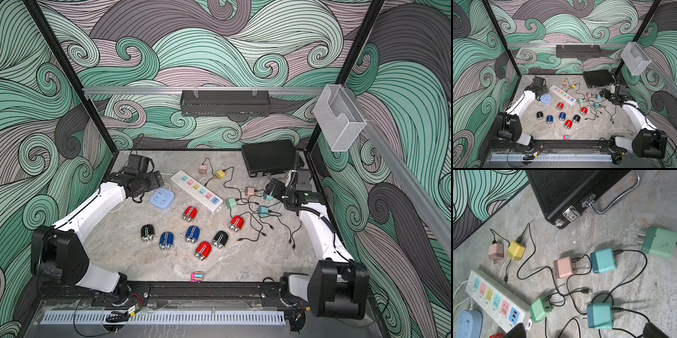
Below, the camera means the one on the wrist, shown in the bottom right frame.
hand lateral shift for the light-green charger at (x=541, y=310) (mm; positive means right)	-97
the teal charger at (x=600, y=316) L/R of the gripper	right
the light-green charger at (x=541, y=310) approach depth from fingertips (mm)	137
the teal charger at (x=600, y=316) depth (from camera) (mm)	217
